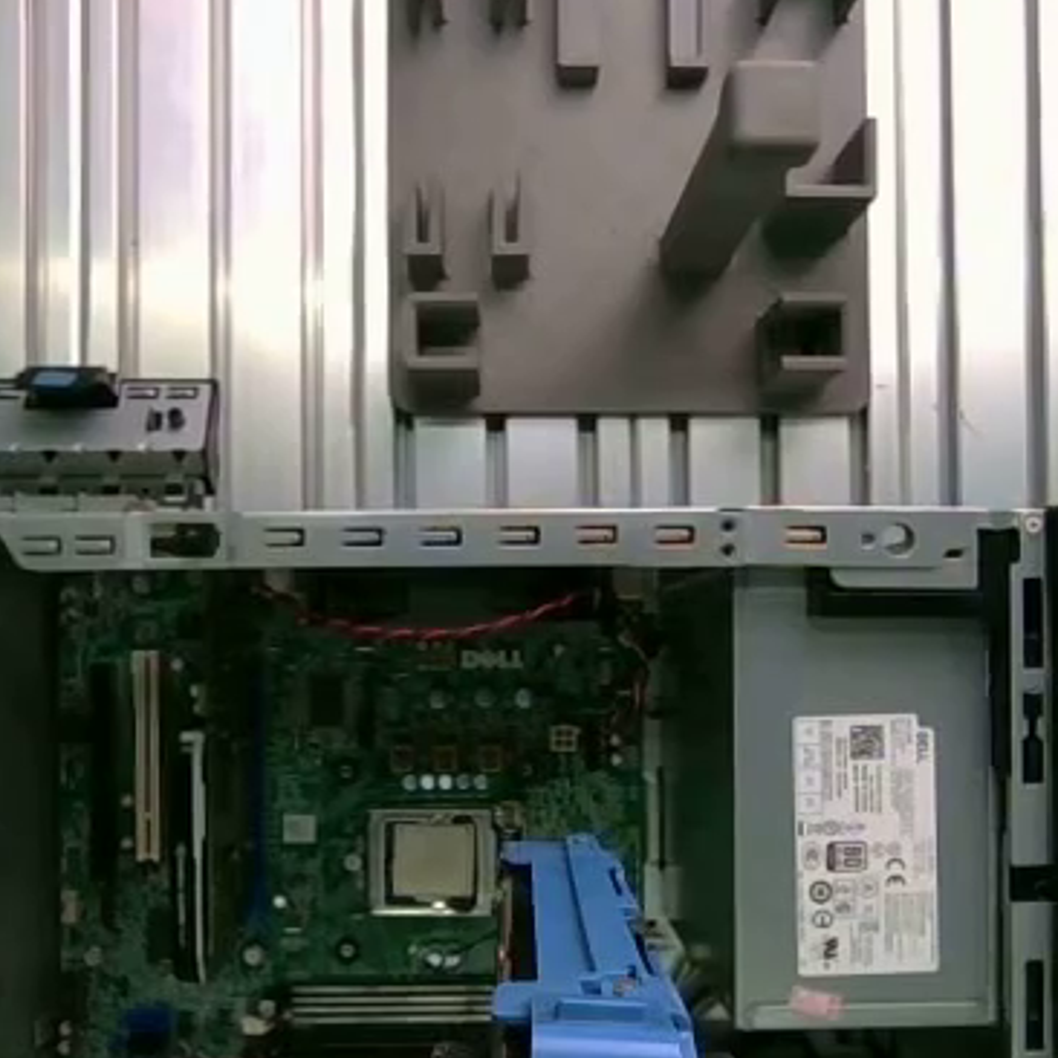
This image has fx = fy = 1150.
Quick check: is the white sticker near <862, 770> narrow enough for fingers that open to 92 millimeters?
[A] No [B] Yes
B
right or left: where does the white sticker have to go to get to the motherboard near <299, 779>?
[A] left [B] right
A
